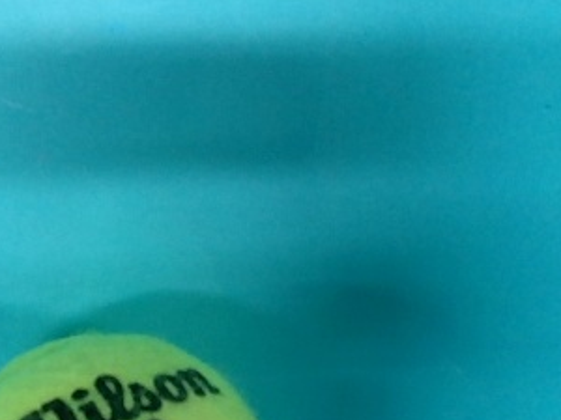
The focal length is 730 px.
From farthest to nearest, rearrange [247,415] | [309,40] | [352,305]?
[352,305] > [309,40] > [247,415]

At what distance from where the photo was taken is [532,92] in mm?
178

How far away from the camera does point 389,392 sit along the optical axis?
195 mm

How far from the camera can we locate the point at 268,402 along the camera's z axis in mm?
189

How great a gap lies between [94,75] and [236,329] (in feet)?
0.23

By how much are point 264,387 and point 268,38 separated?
0.09 m

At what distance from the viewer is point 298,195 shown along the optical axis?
175 mm

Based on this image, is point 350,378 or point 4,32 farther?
point 350,378

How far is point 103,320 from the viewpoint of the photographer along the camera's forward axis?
174mm

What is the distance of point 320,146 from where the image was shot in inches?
6.78

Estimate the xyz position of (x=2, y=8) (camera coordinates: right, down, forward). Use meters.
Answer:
(-0.060, -0.044, 0.149)

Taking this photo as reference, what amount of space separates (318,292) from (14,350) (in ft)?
0.25

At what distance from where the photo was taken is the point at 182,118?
0.537 ft

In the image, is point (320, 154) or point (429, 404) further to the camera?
point (429, 404)

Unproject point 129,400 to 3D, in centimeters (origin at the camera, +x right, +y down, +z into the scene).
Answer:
(-2.7, 3.4, 12.7)

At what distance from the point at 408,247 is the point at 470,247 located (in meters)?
0.01

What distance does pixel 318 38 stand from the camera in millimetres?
165

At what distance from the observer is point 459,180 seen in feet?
0.59

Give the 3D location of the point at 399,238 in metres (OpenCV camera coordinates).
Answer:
(0.028, 0.007, 0.183)

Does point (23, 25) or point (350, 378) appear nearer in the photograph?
point (23, 25)

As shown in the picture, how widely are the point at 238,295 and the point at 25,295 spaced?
0.05 meters

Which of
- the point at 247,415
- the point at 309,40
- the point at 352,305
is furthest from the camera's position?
the point at 352,305

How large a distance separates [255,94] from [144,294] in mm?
55
